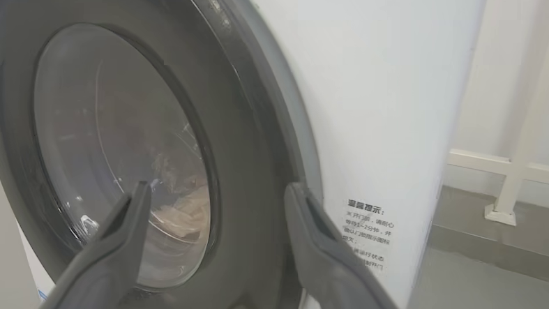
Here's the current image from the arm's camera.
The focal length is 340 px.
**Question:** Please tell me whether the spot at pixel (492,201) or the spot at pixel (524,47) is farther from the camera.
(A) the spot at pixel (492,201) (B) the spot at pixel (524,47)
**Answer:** (A)

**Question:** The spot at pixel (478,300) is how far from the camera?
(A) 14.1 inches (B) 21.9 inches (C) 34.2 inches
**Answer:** (C)

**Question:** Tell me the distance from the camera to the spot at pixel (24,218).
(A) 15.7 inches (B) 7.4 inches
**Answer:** (A)

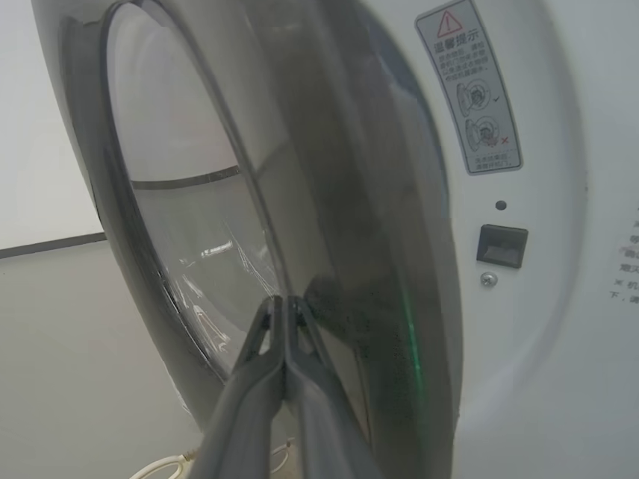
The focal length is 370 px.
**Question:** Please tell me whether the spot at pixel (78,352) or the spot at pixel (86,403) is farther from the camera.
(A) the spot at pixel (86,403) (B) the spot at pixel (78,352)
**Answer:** (B)

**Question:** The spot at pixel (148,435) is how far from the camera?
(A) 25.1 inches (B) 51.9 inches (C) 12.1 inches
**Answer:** (A)

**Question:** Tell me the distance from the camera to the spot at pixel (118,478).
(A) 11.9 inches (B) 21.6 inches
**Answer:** (B)

